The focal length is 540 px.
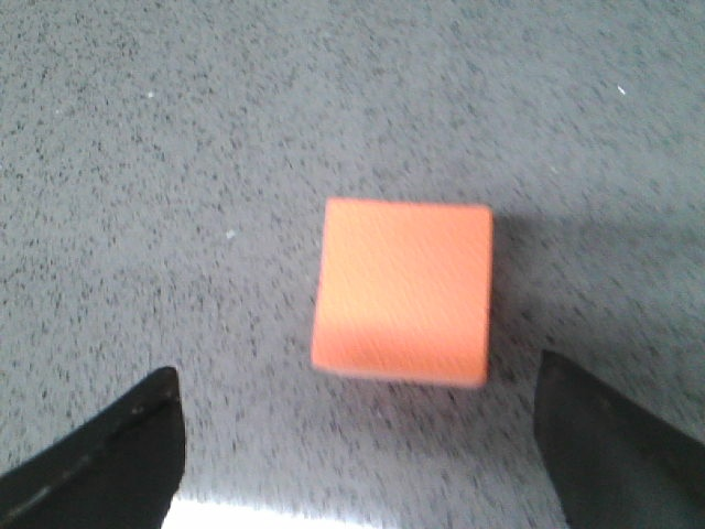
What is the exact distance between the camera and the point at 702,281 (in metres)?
0.236

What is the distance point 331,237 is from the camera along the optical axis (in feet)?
0.659

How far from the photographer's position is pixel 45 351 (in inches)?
10.49

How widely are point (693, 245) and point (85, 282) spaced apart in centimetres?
28.6

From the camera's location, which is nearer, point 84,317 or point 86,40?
point 84,317

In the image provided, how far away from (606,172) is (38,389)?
28.8 cm

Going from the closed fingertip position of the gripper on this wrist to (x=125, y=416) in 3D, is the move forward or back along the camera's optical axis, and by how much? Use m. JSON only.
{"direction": "back", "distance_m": 0.025}

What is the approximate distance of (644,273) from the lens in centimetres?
24.0

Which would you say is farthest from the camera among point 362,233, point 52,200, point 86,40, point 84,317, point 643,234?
point 86,40

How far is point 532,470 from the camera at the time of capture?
0.225 m

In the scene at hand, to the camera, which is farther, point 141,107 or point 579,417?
point 141,107

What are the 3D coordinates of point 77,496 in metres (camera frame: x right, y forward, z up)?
(-0.037, 0.075, -0.033)

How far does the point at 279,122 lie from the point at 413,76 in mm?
74

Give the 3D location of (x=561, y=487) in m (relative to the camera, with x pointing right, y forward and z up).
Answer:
(0.041, 0.105, -0.045)

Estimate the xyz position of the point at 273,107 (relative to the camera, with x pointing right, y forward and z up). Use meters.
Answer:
(-0.040, 0.288, 0.076)

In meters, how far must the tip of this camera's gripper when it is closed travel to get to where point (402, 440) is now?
0.129

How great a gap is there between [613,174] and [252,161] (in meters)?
0.175

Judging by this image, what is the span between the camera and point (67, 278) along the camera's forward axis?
0.905ft

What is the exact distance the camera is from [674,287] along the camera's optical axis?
0.237 m

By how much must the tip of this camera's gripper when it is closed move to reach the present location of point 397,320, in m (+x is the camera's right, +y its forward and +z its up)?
(0.014, 0.072, 0.008)

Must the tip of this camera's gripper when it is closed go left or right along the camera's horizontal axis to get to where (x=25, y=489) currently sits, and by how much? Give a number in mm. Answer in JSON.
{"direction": "left", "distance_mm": 45}

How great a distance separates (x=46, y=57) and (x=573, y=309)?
31.5 centimetres

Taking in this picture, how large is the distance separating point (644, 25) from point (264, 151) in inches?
7.91

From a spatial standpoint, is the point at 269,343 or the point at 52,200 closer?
the point at 269,343

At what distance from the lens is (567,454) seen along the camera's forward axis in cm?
10.1

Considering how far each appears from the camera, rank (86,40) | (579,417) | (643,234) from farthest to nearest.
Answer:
(86,40) > (643,234) > (579,417)

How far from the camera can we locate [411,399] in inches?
9.39
